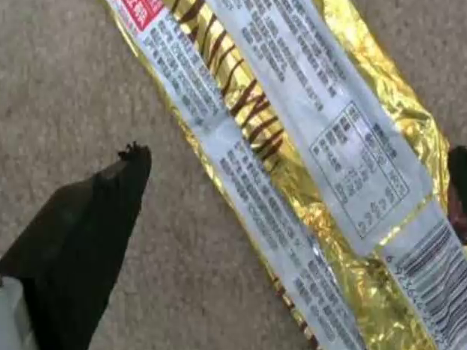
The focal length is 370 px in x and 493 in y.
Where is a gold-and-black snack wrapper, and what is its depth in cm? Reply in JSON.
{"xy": [300, 137], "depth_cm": 13.3}
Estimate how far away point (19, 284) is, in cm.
6.9
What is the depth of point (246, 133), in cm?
13.1
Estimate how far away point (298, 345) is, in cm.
13.7
